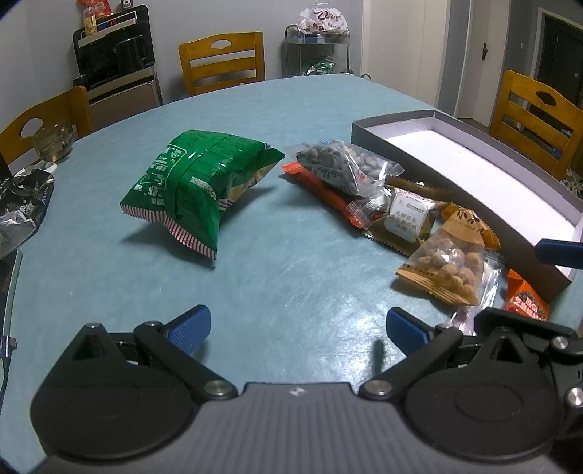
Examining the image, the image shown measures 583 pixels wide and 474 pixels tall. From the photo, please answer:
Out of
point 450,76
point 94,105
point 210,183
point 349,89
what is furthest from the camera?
point 450,76

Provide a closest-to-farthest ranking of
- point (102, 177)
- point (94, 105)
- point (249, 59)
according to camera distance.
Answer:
point (102, 177) → point (94, 105) → point (249, 59)

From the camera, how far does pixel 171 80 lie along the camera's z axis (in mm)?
1109

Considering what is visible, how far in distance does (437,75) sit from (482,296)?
2.354 m

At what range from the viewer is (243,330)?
17.5 cm

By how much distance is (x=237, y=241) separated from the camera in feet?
0.755

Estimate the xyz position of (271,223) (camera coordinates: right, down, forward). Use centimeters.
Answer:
(-2.2, -1.7, 24.5)

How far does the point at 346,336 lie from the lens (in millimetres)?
170

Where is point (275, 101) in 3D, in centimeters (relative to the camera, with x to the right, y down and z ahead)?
(-4.0, -28.6, 49.4)

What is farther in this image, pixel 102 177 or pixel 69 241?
pixel 102 177

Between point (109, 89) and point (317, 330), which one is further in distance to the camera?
point (109, 89)

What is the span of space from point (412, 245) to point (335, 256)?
69 millimetres

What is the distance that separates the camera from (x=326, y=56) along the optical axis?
51.03 inches

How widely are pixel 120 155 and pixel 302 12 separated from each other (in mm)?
1306

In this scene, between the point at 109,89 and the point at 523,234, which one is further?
the point at 109,89

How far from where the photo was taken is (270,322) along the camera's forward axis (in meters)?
0.179

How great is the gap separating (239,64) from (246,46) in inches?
4.07

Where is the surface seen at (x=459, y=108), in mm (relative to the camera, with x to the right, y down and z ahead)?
(1805, -1473, 2296)

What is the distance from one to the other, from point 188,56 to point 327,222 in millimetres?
1219

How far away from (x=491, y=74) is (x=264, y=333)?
11.568 feet

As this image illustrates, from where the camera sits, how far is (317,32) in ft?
3.439

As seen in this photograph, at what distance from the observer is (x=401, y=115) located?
35.1 centimetres

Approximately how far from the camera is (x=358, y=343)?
16.6 cm
